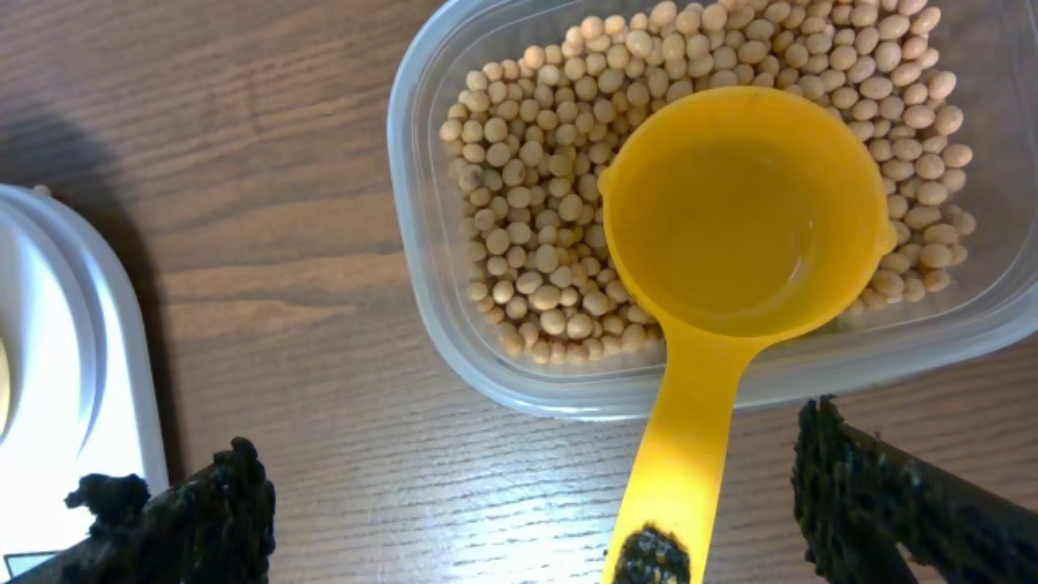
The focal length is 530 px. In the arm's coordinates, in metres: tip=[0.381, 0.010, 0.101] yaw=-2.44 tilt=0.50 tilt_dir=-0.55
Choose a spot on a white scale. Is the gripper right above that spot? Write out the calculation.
White scale: at (81, 430)
Where the gripper would land: (543, 426)
Error right in the image ≈ -0.191 m
Error up in the image ≈ -0.019 m
Image right, in the arm's axes = (cos(yaw), sin(yaw)) = (cos(-2.44), sin(-2.44)) = (-0.764, -0.645)
Image up, in the arm's axes = (-sin(yaw), cos(yaw)) = (0.645, -0.764)
Move = error right × image right + error up × image up = -0.191 × (-0.764, -0.645) + (-0.019) × (0.645, -0.764) = (0.134, 0.138) m
New position = tip + move = (0.381, 0.010) + (0.134, 0.138) = (0.515, 0.148) m
Distance to move = √(0.134² + 0.138²) = 0.192 m
Lined up (within 0.02 m)? 0.192 ≥ 0.02, so no
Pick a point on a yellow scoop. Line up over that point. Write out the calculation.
Yellow scoop: at (751, 234)
Where the gripper would land: (543, 426)
Error right in the image ≈ 0.056 m
Error up in the image ≈ 0.052 m
Image right, in the arm's axes = (cos(yaw), sin(yaw)) = (cos(-2.44), sin(-2.44)) = (-0.764, -0.645)
Image up, in the arm's axes = (-sin(yaw), cos(yaw)) = (0.645, -0.764)
Move = error right × image right + error up × image up = 0.056 × (-0.764, -0.645) + 0.052 × (0.645, -0.764) = (-0.009, -0.076) m
New position = tip + move = (0.381, 0.010) + (-0.009, -0.076) = (0.372, -0.066) m
Distance to move = √((-0.009)² + (-0.076)²) = 0.077 m
Lined up already (within 0.02 m)? 0.077 ≥ 0.02, so no
